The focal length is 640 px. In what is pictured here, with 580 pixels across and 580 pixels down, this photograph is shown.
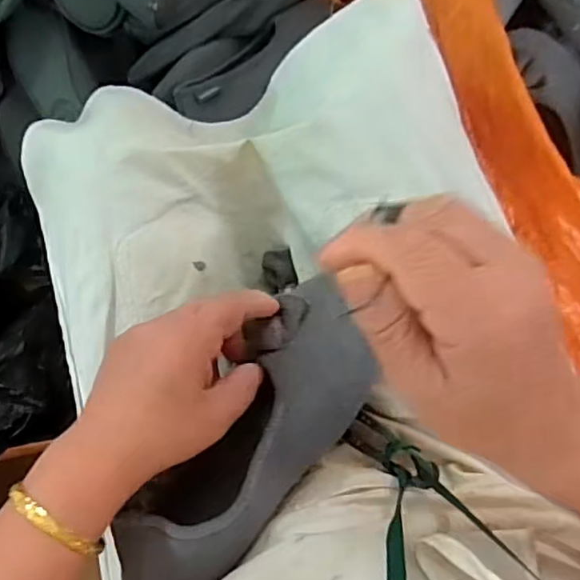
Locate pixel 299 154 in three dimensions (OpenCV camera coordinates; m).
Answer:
(0.002, -0.092, 0.460)

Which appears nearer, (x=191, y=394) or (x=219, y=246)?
(x=191, y=394)

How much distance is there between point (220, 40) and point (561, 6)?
0.360 meters

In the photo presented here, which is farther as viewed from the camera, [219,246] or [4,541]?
[219,246]

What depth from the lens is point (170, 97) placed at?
713 millimetres

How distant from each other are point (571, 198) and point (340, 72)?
288 millimetres

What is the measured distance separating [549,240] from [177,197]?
41.6cm

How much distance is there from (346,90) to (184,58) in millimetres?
371

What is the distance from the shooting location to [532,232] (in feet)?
2.301

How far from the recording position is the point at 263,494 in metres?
0.364

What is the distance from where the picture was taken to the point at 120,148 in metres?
0.447

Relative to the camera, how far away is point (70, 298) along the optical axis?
0.451m

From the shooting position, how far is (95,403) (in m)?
0.337

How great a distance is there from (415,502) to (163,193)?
25.9 cm

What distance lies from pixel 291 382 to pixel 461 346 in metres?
0.148

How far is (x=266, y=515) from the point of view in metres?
0.367

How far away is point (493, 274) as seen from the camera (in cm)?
25.1

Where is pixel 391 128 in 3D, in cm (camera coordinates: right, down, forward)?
(6.2, -10.4, 45.2)

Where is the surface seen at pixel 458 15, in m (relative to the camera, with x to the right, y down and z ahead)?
(0.144, -0.245, 0.643)

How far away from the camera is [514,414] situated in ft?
0.884
